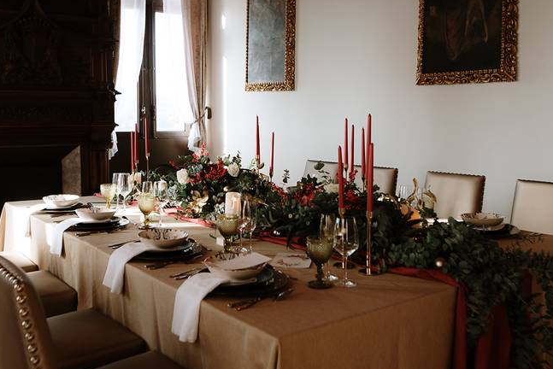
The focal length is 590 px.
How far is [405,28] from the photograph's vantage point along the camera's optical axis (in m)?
4.99

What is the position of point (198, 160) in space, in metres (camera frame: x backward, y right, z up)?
(-3.09, -0.41, 0.13)

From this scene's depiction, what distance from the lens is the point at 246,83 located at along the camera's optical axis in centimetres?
674

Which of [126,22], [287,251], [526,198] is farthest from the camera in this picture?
[126,22]

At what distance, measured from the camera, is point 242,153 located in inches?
272

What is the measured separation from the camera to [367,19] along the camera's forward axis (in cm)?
532

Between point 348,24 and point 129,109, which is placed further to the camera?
point 129,109

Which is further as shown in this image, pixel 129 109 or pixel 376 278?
pixel 129 109

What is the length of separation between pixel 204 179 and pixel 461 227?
4.49 ft

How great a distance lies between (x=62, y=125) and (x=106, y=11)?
124cm

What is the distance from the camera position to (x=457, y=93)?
4669 mm

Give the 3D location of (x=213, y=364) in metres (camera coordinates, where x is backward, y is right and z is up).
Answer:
(-1.67, -0.18, -0.50)

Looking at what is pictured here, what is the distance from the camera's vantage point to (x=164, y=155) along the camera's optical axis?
7.13 meters

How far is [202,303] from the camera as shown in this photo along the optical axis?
1.67 metres

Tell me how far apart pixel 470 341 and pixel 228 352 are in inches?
28.8

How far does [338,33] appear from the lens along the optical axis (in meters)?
5.61

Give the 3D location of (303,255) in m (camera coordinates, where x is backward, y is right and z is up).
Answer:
(-2.23, 0.10, -0.27)

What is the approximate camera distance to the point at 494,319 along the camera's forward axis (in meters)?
1.84

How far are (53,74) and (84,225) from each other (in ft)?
10.9

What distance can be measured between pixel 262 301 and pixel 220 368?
211mm

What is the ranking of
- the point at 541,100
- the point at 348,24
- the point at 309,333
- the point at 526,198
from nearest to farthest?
1. the point at 309,333
2. the point at 526,198
3. the point at 541,100
4. the point at 348,24

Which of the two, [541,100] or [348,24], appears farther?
[348,24]

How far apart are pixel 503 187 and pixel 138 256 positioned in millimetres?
3219
